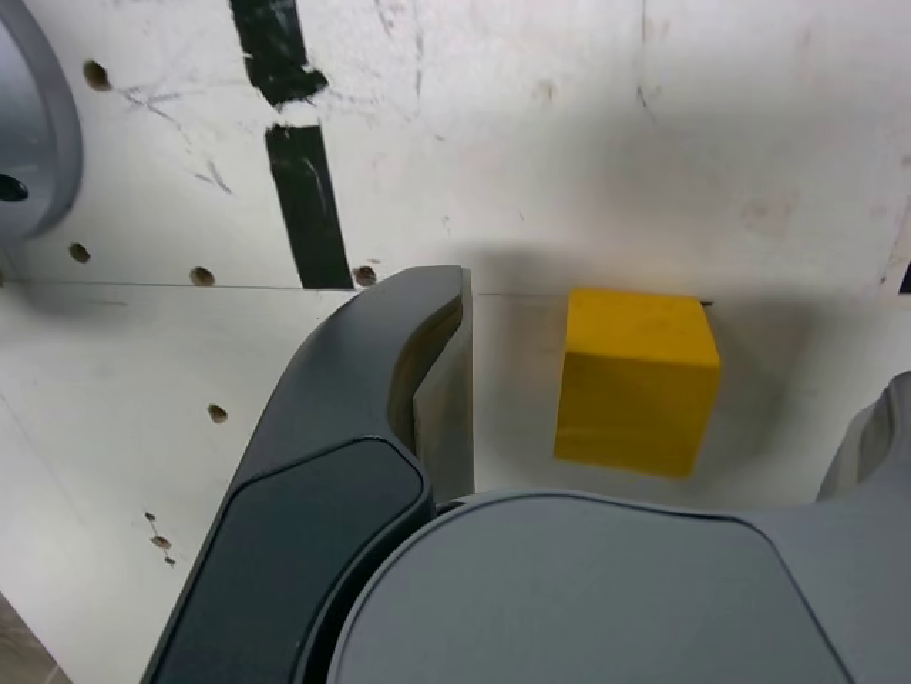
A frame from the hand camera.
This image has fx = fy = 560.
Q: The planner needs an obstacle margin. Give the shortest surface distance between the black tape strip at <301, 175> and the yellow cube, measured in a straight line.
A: 7 cm.
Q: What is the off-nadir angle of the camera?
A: 33°.
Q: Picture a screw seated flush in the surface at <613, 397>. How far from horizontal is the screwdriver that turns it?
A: 89°.
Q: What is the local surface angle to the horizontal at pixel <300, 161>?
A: 0°.
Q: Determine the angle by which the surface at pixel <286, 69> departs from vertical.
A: 90°.
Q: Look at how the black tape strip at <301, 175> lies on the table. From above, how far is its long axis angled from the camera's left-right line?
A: 84°.
